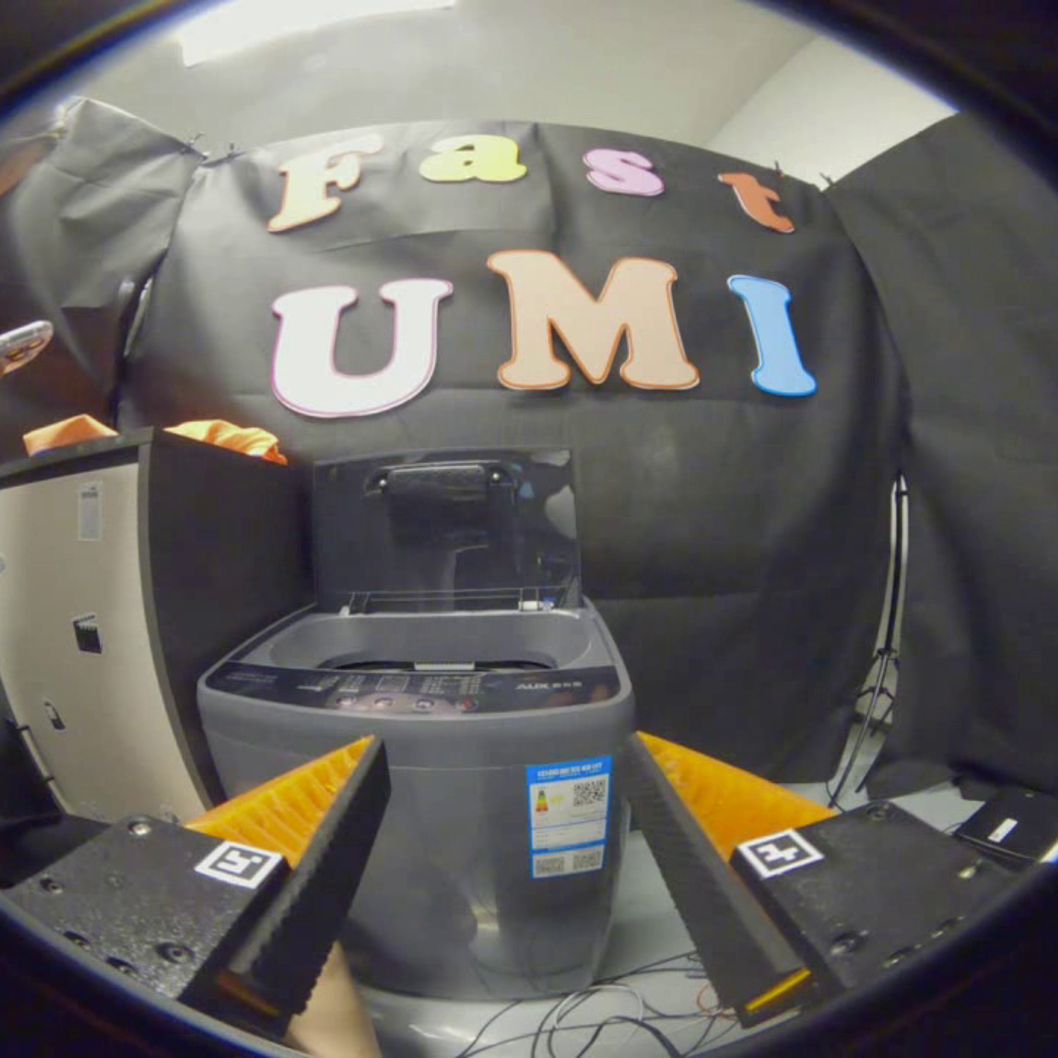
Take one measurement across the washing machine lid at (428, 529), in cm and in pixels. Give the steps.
Physical size ≈ 38.9 cm
Endpoints: (313, 532), (576, 527)
Size in the image = sqrt((576 - 313)^2 + (532 - 527)^2) = 263 px
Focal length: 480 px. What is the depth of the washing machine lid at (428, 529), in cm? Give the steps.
Depth = focal length * physical size / size in the image = 480 * 38.9 / 263 = 71.0 cm
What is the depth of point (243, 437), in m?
0.54
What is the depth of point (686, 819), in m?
0.09
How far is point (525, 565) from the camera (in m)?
0.70
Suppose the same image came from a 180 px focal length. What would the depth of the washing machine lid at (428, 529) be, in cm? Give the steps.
Depth = focal length * physical size / size in the image = 180 * 38.9 / 263 = 26.6 cm
